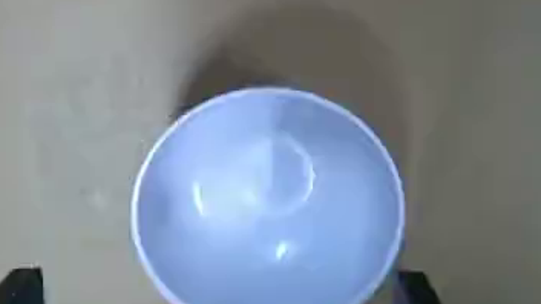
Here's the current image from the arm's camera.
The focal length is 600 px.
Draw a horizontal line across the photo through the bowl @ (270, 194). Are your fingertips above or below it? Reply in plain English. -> The fingertips appear below the bowl @ (270, 194) in the photo.
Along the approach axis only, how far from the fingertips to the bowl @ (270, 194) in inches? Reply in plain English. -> It's 7.1in.
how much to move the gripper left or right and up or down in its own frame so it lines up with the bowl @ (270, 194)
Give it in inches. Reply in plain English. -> The gripper should go 0.6in right and 1.3in down.
